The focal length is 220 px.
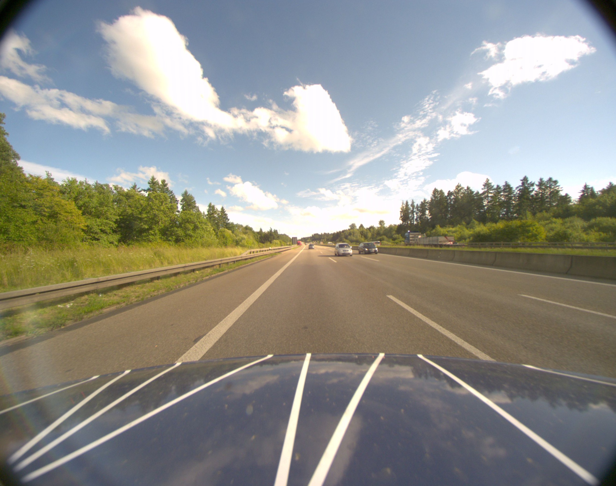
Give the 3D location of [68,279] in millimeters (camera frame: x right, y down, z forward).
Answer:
(-9392, 1325, 8436)

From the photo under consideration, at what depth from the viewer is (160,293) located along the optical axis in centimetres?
758

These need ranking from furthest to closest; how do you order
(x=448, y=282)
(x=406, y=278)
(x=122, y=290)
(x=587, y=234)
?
(x=587, y=234) → (x=406, y=278) → (x=448, y=282) → (x=122, y=290)

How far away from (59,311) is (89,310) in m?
0.57

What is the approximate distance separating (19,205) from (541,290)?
51.4m

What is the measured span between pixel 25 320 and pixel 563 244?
1805 inches

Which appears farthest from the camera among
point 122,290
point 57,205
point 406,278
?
point 57,205

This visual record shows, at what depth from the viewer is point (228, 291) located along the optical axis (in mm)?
7999

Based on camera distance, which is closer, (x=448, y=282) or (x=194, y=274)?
(x=448, y=282)

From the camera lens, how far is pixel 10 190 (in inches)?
1028

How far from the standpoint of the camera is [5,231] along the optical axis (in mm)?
28006

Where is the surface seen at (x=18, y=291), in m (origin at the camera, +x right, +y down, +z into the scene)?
(-9.21, 1.47, 6.85)

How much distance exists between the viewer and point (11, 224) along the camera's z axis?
23847mm

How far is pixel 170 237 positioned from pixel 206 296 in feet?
196

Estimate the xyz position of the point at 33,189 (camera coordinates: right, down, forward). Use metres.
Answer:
(-39.96, -8.15, 31.40)

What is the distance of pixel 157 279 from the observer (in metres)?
7.94

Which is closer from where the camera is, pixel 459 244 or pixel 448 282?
pixel 448 282

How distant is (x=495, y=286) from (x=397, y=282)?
3.19 m

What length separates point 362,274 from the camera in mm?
11331

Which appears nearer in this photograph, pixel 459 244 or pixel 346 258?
pixel 346 258

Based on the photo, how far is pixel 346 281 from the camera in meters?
9.23

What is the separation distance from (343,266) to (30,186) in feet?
150

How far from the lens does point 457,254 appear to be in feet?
51.3
